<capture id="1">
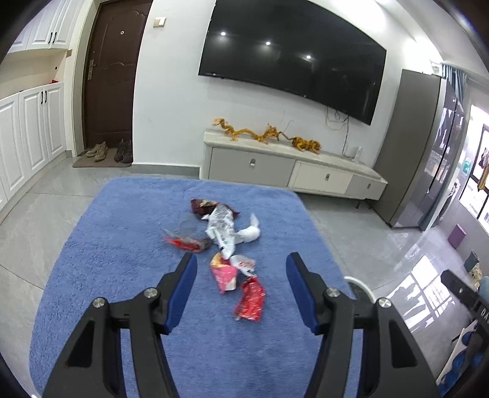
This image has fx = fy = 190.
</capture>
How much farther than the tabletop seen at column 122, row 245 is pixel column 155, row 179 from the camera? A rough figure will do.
Depth difference is 202 mm.

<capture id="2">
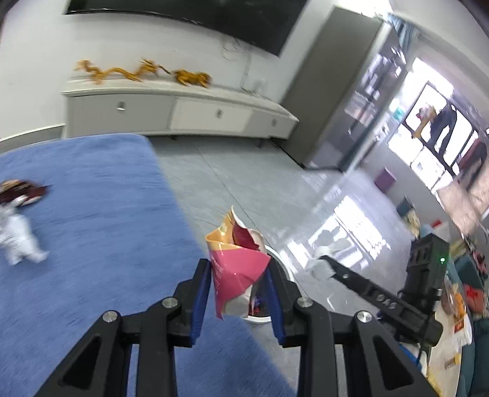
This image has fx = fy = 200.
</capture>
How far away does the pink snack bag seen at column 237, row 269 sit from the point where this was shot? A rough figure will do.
100 mm from the camera.

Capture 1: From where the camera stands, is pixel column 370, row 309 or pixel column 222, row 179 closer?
Pixel column 370, row 309 is closer.

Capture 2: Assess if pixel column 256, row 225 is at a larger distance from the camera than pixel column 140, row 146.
Yep

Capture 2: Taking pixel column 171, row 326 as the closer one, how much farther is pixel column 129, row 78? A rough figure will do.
Looks like 802 mm.

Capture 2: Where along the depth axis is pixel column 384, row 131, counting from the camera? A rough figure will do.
That's 2775 mm.

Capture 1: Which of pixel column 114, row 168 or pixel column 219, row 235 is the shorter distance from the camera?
Pixel column 219, row 235 is closer to the camera.

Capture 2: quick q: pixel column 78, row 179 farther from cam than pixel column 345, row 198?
Nope

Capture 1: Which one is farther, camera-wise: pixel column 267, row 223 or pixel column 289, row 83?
That's pixel column 289, row 83.

